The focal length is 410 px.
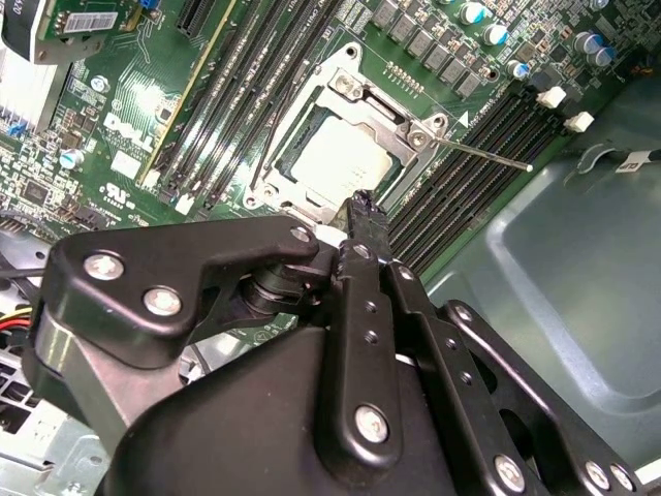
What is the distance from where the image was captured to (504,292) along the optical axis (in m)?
0.20

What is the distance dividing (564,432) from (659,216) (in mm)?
114

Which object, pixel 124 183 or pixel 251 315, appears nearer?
pixel 251 315

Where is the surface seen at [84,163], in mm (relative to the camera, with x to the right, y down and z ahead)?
(-133, -45, 220)

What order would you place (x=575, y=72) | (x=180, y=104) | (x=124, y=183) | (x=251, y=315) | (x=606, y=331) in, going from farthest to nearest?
(x=124, y=183) > (x=575, y=72) > (x=180, y=104) > (x=606, y=331) > (x=251, y=315)

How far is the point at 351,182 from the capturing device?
217 mm

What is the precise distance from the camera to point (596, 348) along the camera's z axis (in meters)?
0.15

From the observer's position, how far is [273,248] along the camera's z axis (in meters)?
0.10

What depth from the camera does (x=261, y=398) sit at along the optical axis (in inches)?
2.62

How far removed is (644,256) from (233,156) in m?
0.19

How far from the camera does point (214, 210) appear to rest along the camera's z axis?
0.23 meters

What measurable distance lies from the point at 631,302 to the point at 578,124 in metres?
0.09

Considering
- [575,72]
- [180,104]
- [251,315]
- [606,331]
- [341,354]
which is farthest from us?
[575,72]

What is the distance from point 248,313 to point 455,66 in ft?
0.50

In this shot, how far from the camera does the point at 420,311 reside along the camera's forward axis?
0.11 meters

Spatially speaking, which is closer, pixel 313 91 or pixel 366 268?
pixel 366 268

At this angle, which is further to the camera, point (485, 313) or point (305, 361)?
point (485, 313)

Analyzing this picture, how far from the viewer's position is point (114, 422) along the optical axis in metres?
0.06

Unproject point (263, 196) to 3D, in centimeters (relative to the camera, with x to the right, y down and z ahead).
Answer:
(-3.6, -2.7, 22.4)

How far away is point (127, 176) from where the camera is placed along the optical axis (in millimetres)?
224

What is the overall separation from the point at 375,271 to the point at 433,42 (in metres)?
0.13

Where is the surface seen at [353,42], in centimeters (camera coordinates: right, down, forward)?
(1.1, -9.4, 18.9)

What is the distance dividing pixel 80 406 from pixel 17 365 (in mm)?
234
